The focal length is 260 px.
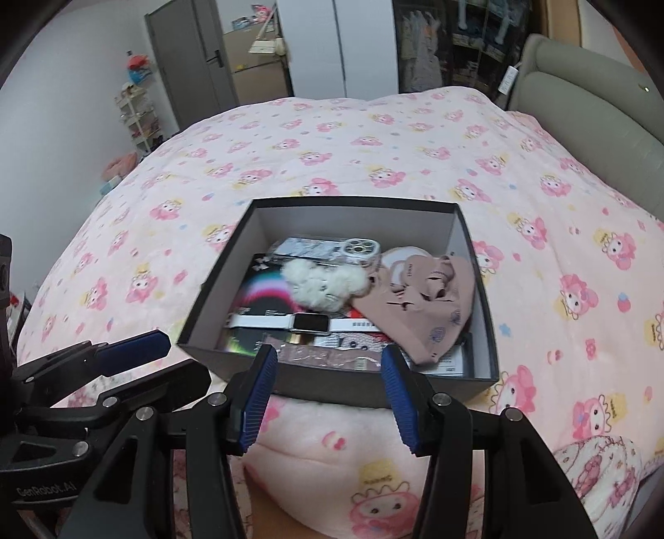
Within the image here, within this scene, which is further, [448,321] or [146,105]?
[146,105]

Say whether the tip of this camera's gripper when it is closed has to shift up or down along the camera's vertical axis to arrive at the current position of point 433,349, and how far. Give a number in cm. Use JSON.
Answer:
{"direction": "down", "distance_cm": 3.0}

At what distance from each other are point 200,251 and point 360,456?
17.06 inches

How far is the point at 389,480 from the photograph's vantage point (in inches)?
7.51

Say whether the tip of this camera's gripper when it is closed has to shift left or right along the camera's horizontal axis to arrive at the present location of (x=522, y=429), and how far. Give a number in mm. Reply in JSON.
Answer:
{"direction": "right", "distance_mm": 60}

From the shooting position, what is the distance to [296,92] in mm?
1531

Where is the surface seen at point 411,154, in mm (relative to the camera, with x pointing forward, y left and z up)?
(584, -219, 338)

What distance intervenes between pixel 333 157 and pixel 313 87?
4.715 ft

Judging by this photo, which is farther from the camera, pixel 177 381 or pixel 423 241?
pixel 423 241

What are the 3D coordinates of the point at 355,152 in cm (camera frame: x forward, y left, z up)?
(61.1, -7.2, 34.5)

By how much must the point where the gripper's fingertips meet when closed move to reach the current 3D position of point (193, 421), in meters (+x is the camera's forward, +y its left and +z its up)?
(-0.067, 0.042, -0.006)

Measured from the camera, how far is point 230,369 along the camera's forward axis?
243 mm

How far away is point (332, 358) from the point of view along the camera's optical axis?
23.9 cm

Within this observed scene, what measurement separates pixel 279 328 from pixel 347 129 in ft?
2.311

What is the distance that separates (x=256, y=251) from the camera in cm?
38.2

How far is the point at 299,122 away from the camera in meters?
0.803

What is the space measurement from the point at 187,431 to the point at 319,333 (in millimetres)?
226

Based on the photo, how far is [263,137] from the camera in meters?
0.762

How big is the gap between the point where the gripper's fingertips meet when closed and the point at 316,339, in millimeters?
155

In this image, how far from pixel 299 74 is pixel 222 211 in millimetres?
1641

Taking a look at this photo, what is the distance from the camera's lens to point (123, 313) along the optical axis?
1.225ft

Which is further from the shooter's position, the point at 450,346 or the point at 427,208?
the point at 427,208

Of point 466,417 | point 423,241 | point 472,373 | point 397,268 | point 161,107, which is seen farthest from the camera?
point 161,107

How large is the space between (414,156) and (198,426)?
0.687 metres

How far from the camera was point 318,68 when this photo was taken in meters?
1.359

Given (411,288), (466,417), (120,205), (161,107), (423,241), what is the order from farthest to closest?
1. (161,107)
2. (120,205)
3. (423,241)
4. (411,288)
5. (466,417)

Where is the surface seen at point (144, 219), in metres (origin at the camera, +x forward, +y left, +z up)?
(0.505, 0.458, 0.161)
